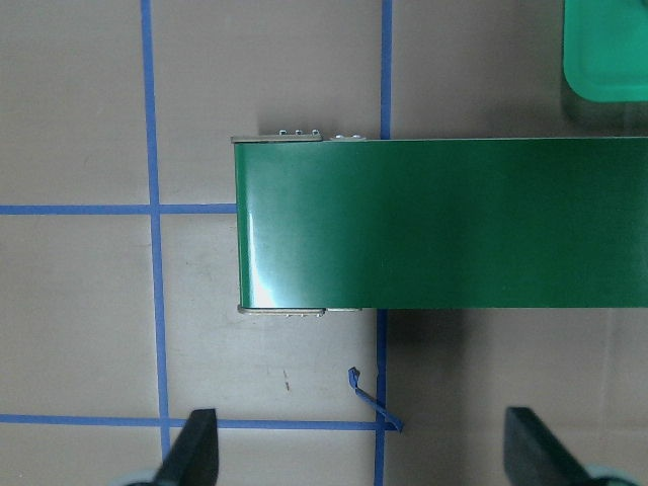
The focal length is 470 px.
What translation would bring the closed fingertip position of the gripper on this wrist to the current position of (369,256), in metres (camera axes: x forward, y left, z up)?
(0.260, -0.025, 0.046)

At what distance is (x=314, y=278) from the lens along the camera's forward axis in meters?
0.424

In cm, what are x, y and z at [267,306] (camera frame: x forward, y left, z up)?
(42.9, 5.6, -5.9)

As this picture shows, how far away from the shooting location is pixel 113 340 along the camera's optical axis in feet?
1.695

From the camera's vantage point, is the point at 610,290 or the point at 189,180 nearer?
the point at 610,290

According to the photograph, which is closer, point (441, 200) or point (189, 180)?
point (441, 200)

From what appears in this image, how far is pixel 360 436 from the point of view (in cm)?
51.9

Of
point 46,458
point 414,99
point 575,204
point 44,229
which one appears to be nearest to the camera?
point 575,204

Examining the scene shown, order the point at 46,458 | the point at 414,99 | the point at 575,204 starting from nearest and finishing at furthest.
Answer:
the point at 575,204 → the point at 414,99 → the point at 46,458

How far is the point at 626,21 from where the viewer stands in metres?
0.453

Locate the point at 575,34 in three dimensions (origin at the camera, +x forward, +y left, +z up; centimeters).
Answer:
(42.9, -22.7, 19.1)

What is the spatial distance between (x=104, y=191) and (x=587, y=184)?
470 mm

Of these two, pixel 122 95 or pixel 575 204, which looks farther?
pixel 122 95

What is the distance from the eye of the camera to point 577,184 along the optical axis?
1.332 feet

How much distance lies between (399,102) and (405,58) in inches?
1.71

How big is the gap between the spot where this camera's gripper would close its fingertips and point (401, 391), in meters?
0.372

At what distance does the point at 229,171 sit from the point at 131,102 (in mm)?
123

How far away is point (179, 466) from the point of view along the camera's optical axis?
0.367 feet

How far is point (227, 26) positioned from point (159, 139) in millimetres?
133

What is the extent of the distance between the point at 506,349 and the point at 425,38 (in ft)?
1.092

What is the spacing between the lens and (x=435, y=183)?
410 millimetres

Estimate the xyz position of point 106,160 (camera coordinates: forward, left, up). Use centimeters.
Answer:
(49.1, 23.3, 8.6)

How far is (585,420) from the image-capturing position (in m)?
0.508

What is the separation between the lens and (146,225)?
498mm

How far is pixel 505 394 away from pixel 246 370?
0.283 metres

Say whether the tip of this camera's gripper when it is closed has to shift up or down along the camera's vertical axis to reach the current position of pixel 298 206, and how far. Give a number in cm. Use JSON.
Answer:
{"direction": "up", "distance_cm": 9.1}

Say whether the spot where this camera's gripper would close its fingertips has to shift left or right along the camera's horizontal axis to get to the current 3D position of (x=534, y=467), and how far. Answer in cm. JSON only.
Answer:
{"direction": "right", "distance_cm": 4.3}
